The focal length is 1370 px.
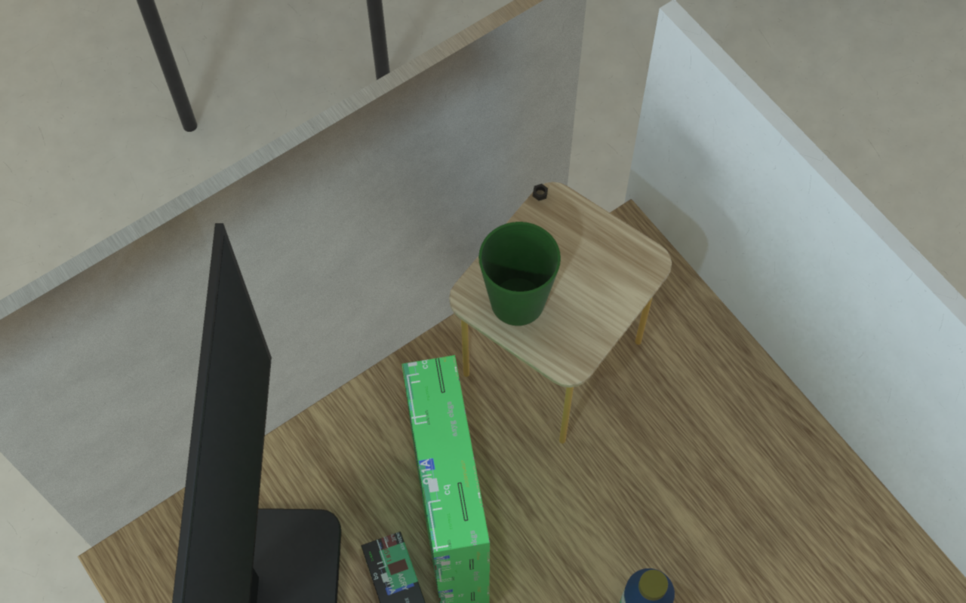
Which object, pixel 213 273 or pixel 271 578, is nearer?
pixel 213 273

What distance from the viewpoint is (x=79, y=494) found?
5.975ft

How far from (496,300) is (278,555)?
0.42m

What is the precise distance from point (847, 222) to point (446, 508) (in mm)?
489

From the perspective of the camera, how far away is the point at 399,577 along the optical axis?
1.54 m

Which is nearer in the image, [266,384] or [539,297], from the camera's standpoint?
[539,297]

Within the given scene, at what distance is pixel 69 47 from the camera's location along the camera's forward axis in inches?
106.35

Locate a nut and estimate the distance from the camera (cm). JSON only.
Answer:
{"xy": [542, 188], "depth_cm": 154.8}

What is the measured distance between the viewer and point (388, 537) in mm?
1558

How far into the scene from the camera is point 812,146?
1.38 m

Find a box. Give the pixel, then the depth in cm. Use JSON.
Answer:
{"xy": [448, 481], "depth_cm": 133.3}

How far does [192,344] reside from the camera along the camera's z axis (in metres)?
1.69

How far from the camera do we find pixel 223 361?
129.6cm

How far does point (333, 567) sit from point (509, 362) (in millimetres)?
330

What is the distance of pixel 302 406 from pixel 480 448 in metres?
0.49

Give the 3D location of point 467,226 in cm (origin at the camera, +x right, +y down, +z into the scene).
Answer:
(-2.2, -10.5, 192.0)

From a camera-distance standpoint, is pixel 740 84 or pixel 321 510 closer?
pixel 740 84

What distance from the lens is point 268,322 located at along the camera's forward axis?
69.80 inches

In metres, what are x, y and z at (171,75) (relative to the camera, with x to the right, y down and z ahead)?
(-0.557, -0.404, 2.450)
